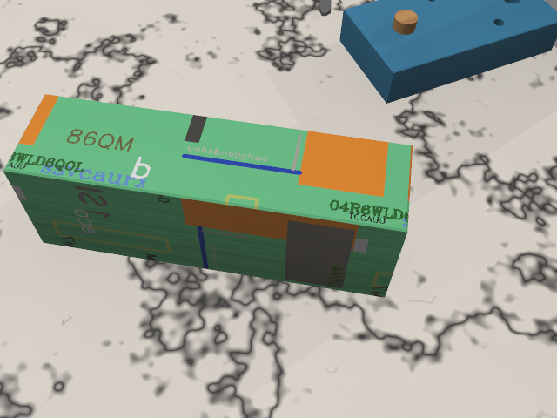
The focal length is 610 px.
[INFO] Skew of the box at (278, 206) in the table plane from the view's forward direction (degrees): 82
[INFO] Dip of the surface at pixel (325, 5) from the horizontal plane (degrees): 1
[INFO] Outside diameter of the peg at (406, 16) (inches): 0.5
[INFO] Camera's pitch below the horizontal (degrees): 55
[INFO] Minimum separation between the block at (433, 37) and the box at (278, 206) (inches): 3.0
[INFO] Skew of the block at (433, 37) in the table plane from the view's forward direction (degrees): 65
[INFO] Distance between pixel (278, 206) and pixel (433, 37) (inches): 6.5
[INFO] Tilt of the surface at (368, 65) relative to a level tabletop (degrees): 90
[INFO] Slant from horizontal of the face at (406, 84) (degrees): 90
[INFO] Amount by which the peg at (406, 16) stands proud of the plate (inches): 0.3
